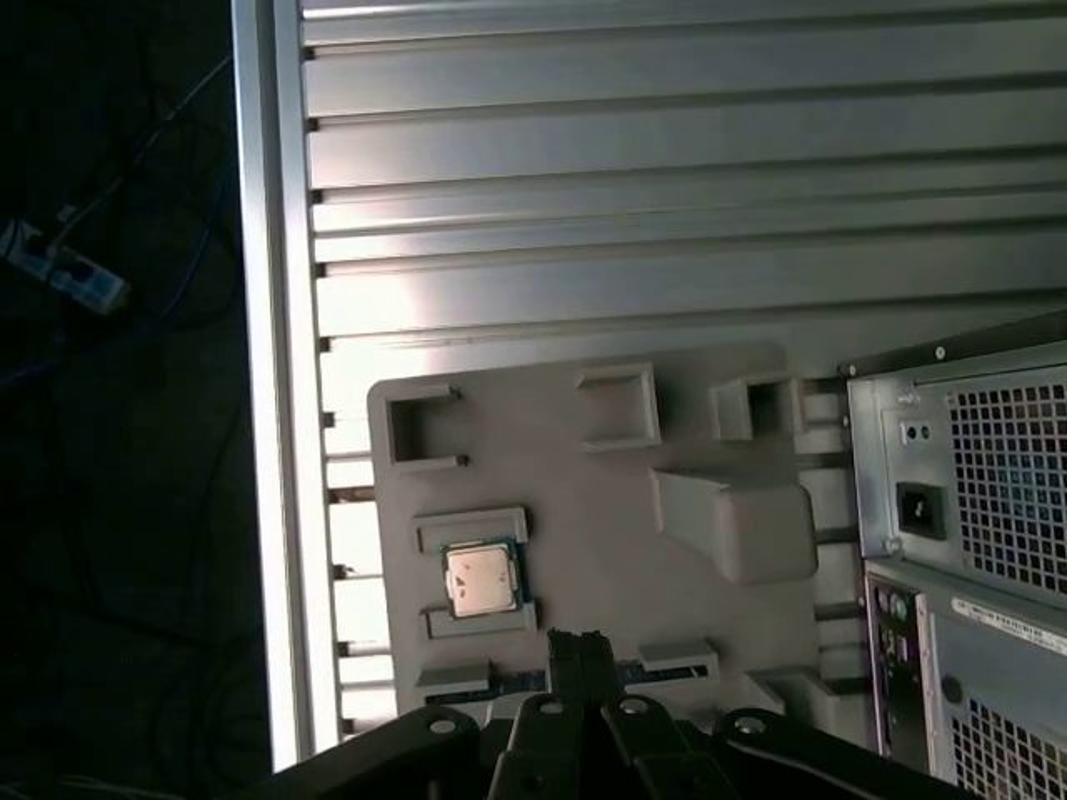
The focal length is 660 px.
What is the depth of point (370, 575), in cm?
34.4
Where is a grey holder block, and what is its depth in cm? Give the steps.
Pixel: (754, 529)
Edge pixels: (728, 579), (738, 483)
Apparent size = √((738 - 728)² + (579 - 483)²) = 97 px
Actual size ≈ 3.0 cm
Depth = focal length × actual size / apparent size = 660 × 3.0 / 97 = 20.4 cm
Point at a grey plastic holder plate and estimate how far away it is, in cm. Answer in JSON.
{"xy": [530, 457], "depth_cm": 33.9}
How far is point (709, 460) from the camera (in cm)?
34.1
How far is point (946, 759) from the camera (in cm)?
27.7
